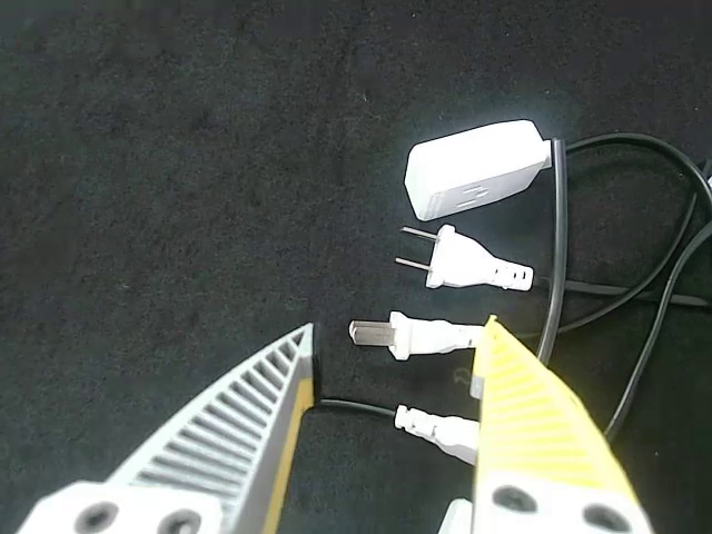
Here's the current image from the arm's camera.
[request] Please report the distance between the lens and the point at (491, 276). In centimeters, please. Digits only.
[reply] 19.0
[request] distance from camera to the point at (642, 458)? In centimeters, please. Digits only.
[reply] 17.7
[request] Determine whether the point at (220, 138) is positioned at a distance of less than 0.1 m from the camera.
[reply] no
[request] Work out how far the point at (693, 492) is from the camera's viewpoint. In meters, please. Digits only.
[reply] 0.174
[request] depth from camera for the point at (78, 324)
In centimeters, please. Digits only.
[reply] 19.6
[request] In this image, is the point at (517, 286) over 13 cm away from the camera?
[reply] yes
